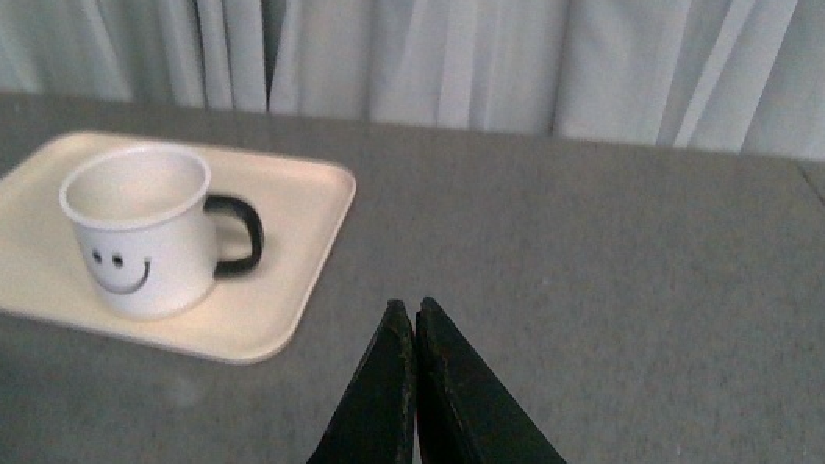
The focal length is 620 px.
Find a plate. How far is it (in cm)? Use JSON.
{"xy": [286, 249], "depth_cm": 49.0}
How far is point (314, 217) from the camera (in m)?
0.526
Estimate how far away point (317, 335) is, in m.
0.414
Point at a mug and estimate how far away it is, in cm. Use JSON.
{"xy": [146, 232], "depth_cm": 37.6}
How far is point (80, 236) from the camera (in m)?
0.386
